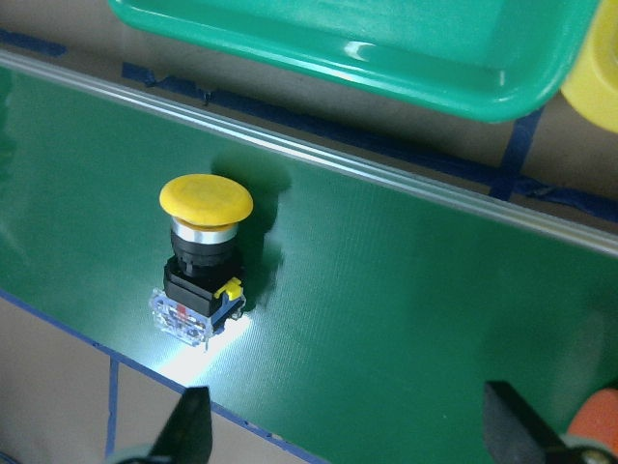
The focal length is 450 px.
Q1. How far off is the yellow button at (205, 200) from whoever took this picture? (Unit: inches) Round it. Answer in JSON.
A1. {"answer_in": 8}

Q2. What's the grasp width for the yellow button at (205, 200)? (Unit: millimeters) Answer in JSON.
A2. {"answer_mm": 40}

